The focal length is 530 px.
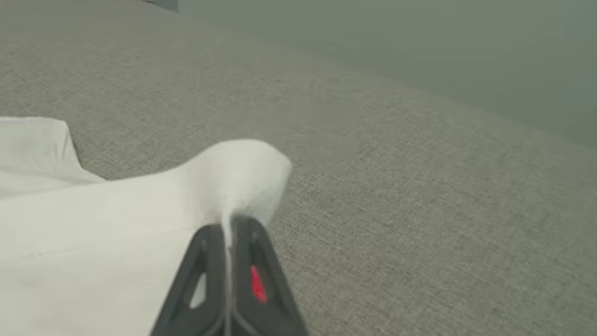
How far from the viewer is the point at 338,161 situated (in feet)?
0.83

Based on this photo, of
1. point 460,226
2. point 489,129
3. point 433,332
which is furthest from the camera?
point 489,129

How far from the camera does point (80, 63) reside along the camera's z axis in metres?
0.31

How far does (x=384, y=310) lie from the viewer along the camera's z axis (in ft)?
0.62

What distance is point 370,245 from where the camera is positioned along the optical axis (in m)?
0.21

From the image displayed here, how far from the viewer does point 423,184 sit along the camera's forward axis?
0.802ft

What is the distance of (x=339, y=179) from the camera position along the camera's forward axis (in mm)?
242

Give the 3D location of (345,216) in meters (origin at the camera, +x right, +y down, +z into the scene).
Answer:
(0.019, 0.020, 0.223)

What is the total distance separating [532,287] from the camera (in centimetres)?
20.5

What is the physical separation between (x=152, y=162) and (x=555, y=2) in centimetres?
37.5

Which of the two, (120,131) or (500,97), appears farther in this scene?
(500,97)

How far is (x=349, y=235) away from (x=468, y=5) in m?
0.36

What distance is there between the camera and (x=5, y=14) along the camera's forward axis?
0.36 meters

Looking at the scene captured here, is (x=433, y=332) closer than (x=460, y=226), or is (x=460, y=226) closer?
(x=433, y=332)

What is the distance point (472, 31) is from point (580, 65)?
0.303 ft

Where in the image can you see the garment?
[242,175]

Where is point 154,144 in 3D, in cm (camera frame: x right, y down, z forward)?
(-7.1, -1.2, 25.0)

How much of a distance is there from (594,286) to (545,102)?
1.106 ft
